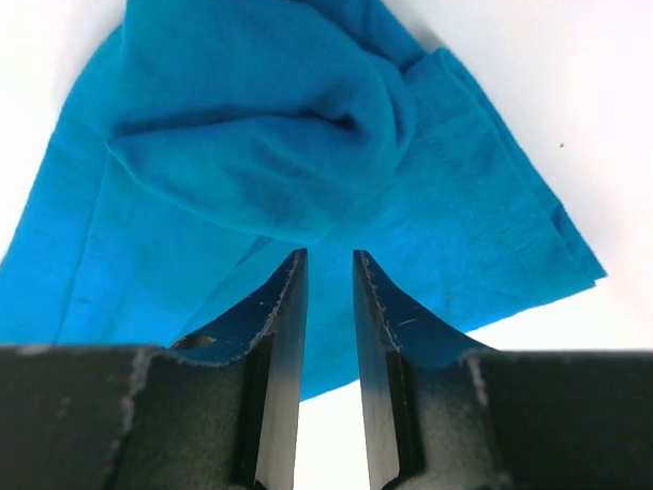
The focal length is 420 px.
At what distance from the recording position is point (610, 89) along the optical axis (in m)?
0.12

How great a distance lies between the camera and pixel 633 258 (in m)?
0.16

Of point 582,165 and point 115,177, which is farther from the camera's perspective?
point 115,177

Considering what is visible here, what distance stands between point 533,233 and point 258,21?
117 millimetres

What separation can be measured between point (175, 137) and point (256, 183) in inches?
1.28

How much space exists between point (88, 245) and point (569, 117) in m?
0.20

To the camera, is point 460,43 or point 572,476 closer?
point 572,476

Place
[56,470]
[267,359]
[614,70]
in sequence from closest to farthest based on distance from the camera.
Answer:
[56,470]
[267,359]
[614,70]

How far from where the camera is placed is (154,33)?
0.13 meters

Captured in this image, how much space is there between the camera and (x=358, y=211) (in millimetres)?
160

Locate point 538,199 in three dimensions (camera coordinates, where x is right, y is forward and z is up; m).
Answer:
(0.074, 0.145, 0.016)

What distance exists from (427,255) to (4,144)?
0.17 meters

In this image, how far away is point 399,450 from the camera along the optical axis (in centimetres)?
6.4

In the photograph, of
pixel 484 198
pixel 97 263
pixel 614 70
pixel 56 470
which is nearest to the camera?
pixel 56 470

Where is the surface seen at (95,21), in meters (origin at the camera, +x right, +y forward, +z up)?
(-0.074, 0.134, 0.071)

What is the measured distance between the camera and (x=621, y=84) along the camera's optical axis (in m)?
0.12

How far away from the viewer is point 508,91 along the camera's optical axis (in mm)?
127

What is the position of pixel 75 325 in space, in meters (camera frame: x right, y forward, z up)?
(-0.135, 0.224, -0.043)

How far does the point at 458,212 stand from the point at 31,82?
0.525 feet

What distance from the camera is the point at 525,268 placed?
0.16 metres

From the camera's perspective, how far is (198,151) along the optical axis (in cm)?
14.5

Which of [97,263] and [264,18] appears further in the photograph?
[97,263]
